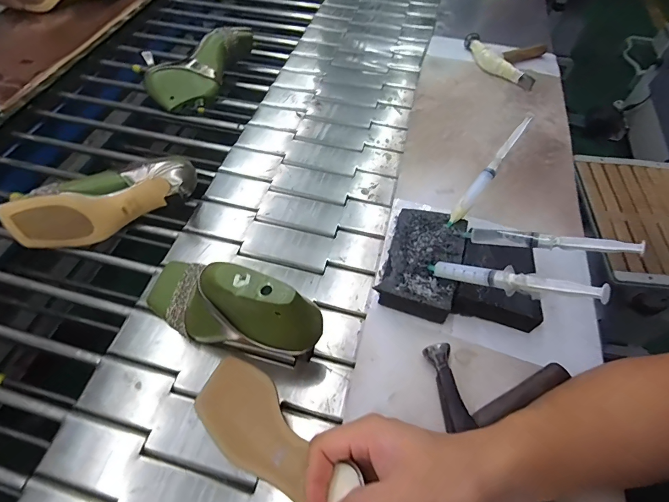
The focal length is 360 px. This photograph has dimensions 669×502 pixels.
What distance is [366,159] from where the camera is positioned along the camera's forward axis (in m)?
0.624

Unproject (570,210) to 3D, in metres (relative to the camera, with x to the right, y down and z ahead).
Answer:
(0.320, -0.054, 0.494)

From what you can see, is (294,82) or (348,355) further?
(294,82)

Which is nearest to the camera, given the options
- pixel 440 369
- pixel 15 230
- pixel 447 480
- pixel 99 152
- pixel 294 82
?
pixel 447 480

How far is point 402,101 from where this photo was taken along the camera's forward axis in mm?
716

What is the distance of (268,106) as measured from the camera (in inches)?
27.94

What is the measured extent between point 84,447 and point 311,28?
0.939 m

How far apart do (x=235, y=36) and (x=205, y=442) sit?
0.713m

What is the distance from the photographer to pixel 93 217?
0.493 m

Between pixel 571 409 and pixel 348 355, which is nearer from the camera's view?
pixel 571 409

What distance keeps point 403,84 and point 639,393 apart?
2.127 ft

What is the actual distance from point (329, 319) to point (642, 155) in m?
1.724

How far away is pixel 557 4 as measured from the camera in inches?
70.77

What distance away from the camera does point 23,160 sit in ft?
2.074

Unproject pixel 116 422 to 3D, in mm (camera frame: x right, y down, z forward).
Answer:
(-237, 186, 395)

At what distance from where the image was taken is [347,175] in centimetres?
60.5

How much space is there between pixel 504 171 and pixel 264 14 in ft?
2.603

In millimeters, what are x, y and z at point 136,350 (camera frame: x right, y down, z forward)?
(-239, 120, 439)

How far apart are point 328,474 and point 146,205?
1.428 ft

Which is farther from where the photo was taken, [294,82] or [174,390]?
[294,82]

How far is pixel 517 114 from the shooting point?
607 millimetres

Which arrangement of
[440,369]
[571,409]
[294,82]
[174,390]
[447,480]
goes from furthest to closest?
[294,82] > [174,390] > [440,369] > [571,409] > [447,480]

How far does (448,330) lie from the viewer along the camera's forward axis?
0.400m
